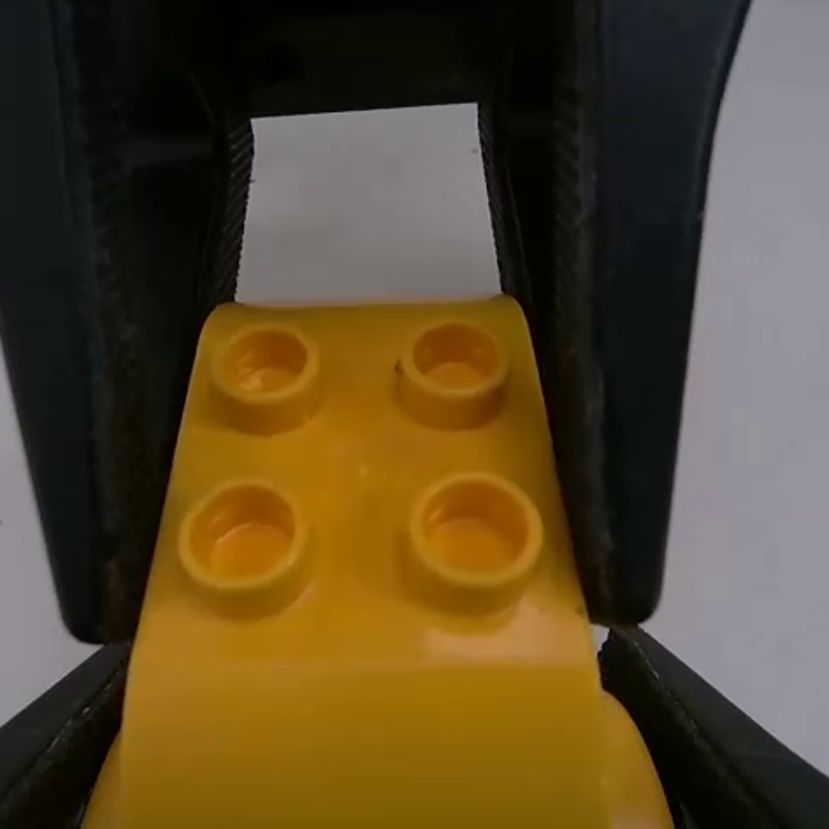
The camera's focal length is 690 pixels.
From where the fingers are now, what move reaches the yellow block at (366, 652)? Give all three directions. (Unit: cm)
left: 0.1 cm; up: 3.5 cm; back: 3.3 cm

